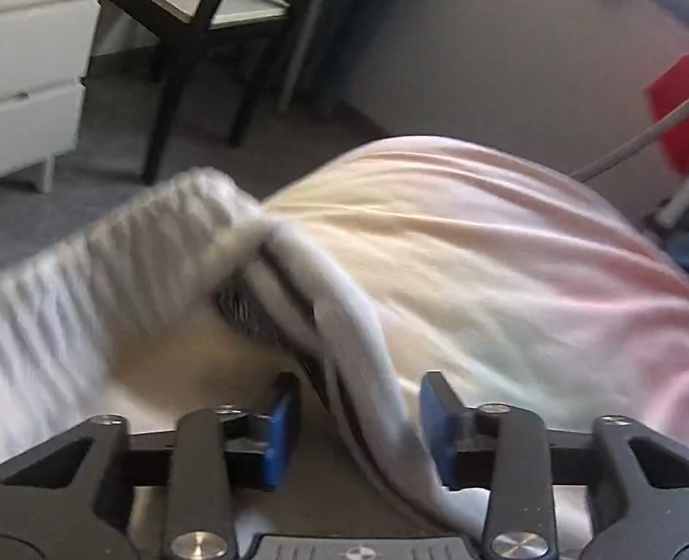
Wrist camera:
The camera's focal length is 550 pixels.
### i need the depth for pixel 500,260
31.4 centimeters

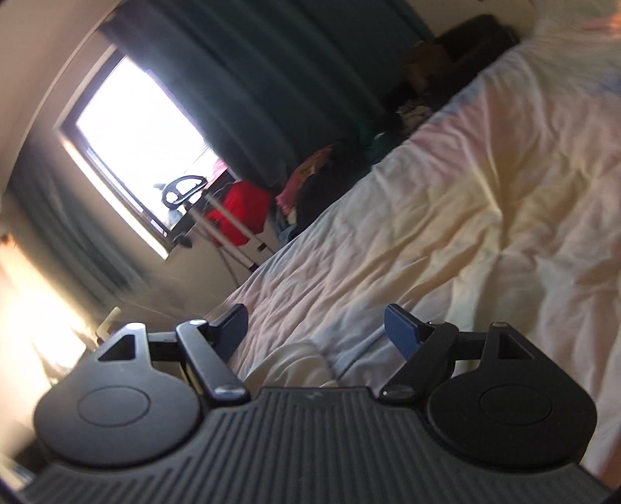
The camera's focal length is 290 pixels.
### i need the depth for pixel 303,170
147.9 centimeters

